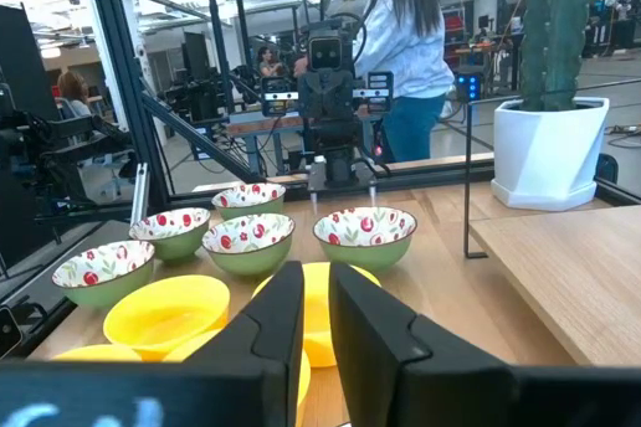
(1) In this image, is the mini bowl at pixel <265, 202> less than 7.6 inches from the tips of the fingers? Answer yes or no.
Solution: No
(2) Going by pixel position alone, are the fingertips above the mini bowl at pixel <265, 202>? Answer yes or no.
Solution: No
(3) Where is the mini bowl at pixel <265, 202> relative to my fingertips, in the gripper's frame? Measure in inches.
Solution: left 1.3 / down 4.7 / forward 16.6
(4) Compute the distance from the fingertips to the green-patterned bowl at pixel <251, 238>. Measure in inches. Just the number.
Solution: 15.5
